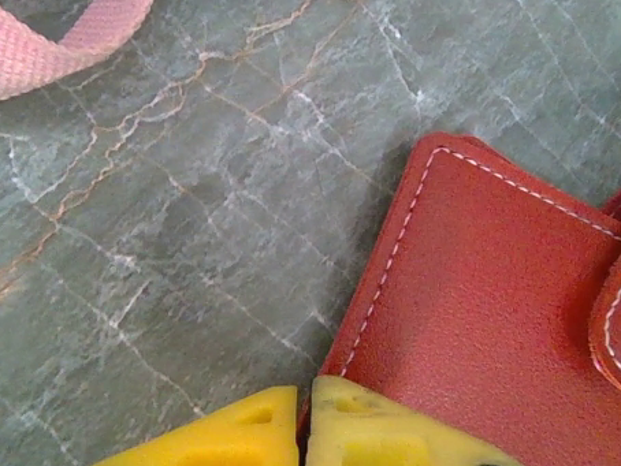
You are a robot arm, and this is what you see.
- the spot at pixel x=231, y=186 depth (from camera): 9.6cm.
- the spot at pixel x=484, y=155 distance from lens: 10.1cm.
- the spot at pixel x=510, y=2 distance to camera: 11.6cm.
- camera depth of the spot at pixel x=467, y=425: 10.0cm.
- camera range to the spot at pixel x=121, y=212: 9.0cm.
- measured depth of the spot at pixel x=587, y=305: 10.5cm.
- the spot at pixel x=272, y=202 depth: 9.9cm.
